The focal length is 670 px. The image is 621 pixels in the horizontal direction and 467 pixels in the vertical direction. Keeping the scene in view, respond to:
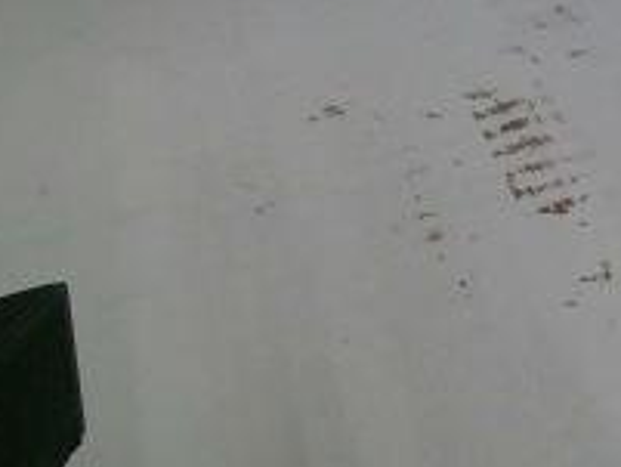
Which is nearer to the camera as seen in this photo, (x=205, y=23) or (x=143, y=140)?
(x=143, y=140)

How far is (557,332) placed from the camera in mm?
242

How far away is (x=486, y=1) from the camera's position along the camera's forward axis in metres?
0.342

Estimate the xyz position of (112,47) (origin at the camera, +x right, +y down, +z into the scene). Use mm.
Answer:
(-90, -84, 315)

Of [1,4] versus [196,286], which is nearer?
[196,286]

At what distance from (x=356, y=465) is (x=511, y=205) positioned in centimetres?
12.4

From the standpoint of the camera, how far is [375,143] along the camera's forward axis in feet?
0.946

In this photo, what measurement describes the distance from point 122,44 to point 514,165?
18.5 centimetres

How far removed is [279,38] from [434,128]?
3.41 inches

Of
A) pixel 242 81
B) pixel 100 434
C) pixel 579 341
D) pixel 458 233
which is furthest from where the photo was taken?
pixel 242 81

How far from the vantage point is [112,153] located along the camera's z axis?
0.924ft

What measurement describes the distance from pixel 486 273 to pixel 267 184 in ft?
0.309

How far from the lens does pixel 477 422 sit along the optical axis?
0.730 ft

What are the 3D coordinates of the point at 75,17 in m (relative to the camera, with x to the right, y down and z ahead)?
(-0.110, -0.102, 0.326)

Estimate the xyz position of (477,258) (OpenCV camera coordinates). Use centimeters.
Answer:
(6.5, 1.0, 25.9)

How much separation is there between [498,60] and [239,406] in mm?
203

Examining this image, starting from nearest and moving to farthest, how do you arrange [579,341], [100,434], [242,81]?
1. [100,434]
2. [579,341]
3. [242,81]

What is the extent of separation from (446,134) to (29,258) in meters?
0.176

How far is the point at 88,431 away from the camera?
218mm

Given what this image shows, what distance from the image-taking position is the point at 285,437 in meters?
0.218

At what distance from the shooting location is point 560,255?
26.0 cm

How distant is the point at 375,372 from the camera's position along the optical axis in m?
0.232

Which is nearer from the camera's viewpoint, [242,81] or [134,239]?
[134,239]
